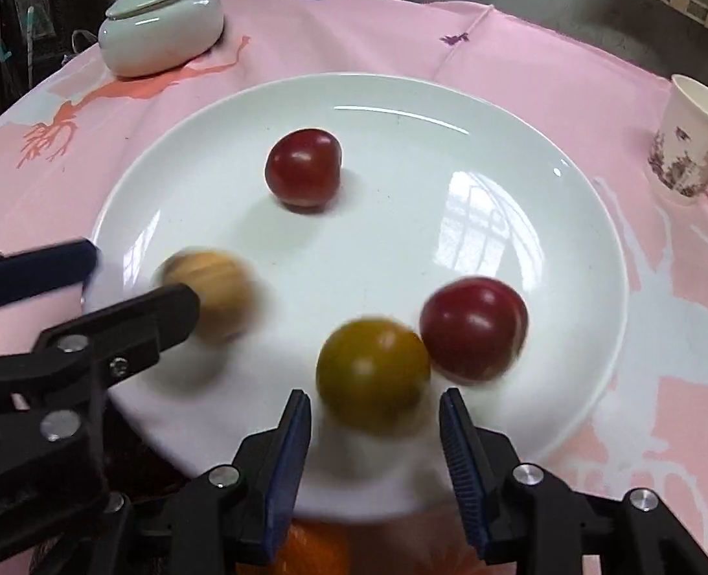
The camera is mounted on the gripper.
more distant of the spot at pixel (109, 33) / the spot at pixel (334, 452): The spot at pixel (109, 33).
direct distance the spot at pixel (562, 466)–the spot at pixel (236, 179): 8.7 inches.
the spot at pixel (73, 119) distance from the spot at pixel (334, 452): 14.7 inches.
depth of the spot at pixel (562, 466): 5.3 inches.
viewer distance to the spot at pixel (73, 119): 11.2 inches.
